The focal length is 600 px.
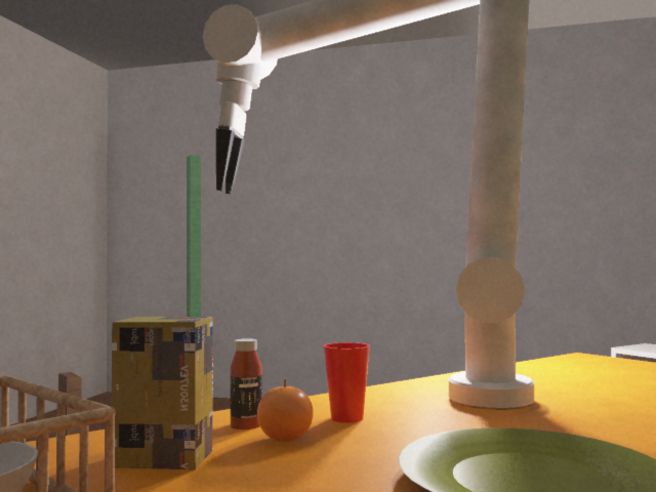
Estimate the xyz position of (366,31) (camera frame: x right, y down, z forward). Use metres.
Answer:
(0.065, -0.365, 1.026)

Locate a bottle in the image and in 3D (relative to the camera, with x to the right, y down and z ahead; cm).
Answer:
(245, 385), at (-11.0, 18.7, 80.7)

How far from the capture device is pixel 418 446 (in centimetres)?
67.5

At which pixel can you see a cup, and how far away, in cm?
(346, 379), 83.1 cm

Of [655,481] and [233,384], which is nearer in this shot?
[655,481]

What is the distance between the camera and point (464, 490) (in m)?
0.566

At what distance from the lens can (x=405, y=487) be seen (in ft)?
1.950

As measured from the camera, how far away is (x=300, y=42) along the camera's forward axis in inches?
40.85

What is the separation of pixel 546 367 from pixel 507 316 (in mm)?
425

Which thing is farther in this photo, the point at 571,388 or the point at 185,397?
the point at 571,388

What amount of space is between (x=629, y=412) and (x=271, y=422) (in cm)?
53.2

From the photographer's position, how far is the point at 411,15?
100.0 centimetres

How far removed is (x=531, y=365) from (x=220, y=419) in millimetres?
727

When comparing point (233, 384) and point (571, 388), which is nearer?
point (233, 384)

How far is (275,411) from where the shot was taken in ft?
2.392

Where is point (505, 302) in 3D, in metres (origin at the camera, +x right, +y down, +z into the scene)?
(0.268, 0.086, 0.911)

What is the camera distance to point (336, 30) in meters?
1.018

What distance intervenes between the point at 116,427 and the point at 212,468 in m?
0.115

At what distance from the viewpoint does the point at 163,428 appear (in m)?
0.653

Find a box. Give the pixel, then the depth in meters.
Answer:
(162,392), 0.654 meters
